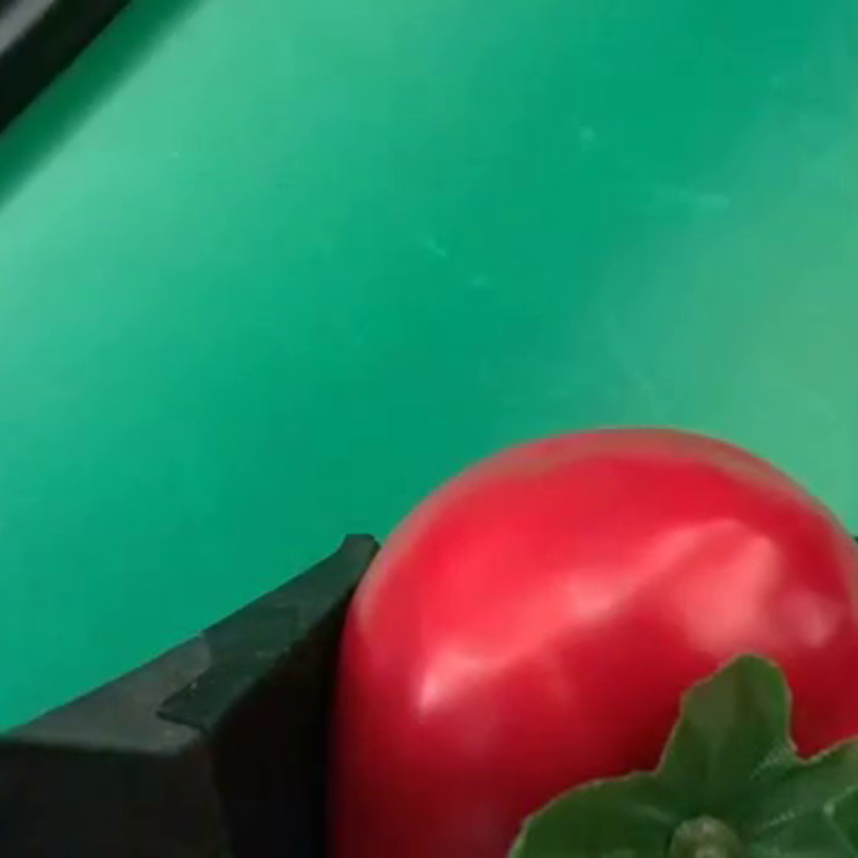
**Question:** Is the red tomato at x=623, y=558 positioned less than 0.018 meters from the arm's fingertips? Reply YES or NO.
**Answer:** NO.

